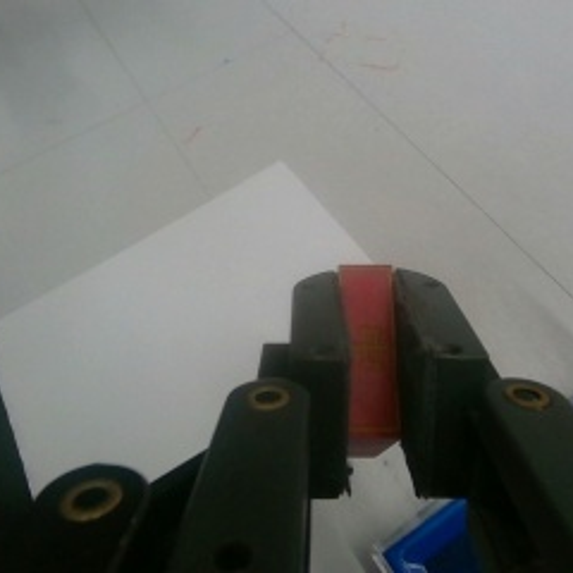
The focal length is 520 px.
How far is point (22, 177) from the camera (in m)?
0.257
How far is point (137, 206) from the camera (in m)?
0.239
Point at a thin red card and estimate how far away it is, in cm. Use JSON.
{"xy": [368, 359], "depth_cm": 9.7}
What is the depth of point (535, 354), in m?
0.181
